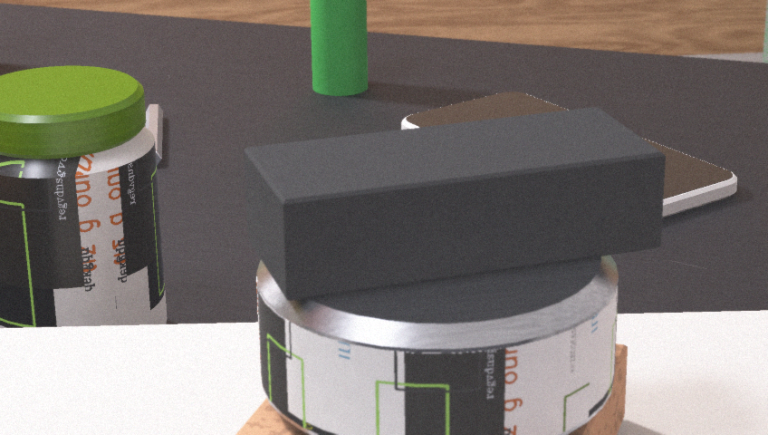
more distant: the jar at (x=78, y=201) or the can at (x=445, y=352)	jar
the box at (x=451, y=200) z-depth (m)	0.372
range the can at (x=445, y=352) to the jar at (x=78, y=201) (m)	0.228
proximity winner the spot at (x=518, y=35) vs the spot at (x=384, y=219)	spot at (x=384, y=219)
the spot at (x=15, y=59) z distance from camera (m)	0.934
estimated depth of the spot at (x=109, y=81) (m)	0.577
